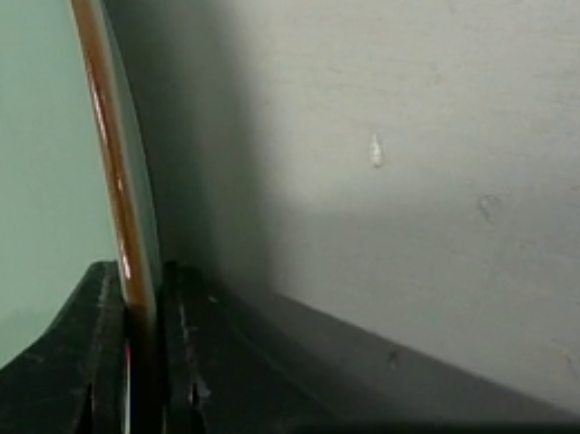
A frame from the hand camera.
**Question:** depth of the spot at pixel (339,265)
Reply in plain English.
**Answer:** Its depth is about 12.2 centimetres.

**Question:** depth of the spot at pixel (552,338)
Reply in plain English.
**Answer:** Its depth is about 9.8 centimetres.

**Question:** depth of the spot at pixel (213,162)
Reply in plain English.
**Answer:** Its depth is about 14.0 centimetres.

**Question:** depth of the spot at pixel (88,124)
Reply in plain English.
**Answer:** Its depth is about 15.8 centimetres.

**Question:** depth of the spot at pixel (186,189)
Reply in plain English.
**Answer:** Its depth is about 14.8 centimetres.

